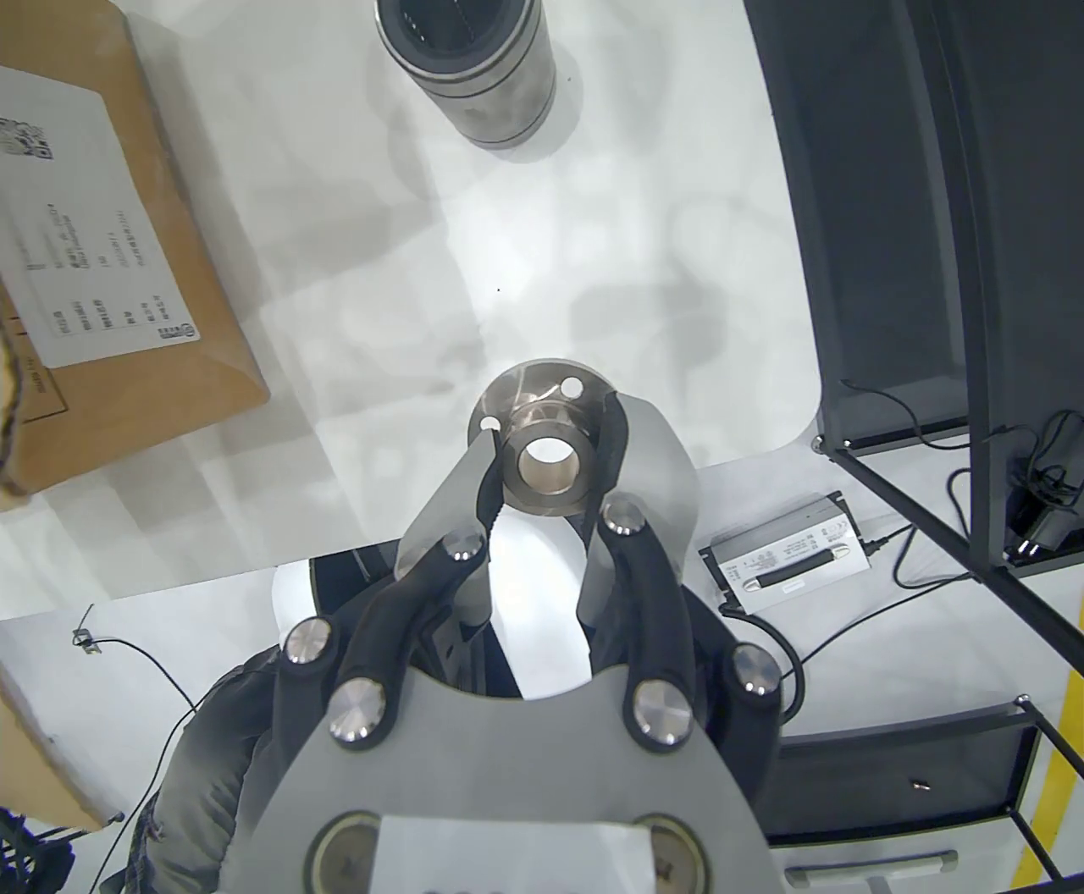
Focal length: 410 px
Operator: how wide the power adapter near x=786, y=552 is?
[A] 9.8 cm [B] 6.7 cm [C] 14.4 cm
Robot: [C] 14.4 cm
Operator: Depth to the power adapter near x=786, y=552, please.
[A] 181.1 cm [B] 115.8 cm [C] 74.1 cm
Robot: [C] 74.1 cm
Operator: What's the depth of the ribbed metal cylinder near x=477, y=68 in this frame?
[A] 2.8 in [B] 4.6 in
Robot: [B] 4.6 in
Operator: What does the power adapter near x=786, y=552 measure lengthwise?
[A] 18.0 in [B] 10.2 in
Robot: [B] 10.2 in
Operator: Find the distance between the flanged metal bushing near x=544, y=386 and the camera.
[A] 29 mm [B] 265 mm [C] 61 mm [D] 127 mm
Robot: [D] 127 mm
